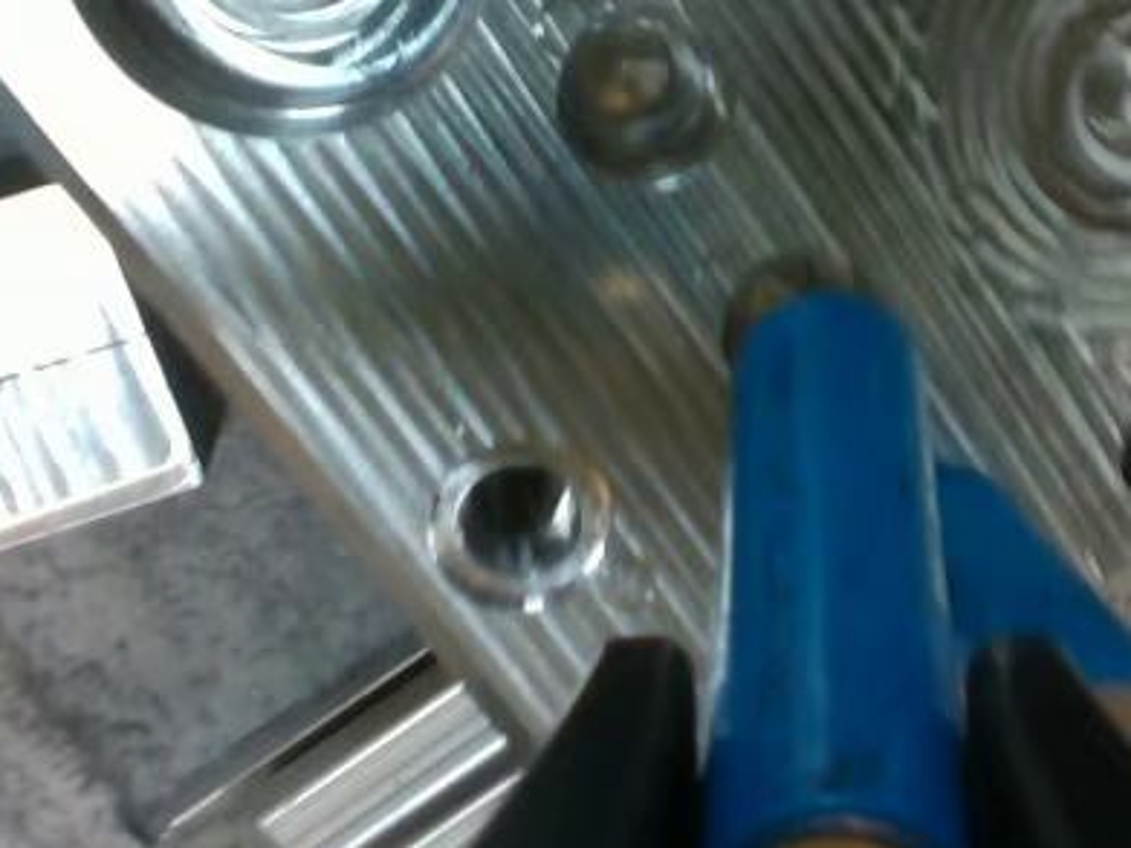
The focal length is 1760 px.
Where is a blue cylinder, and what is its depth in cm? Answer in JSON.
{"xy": [840, 696], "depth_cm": 10.0}
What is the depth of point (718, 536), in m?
0.19
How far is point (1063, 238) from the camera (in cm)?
19.3
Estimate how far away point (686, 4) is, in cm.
17.9
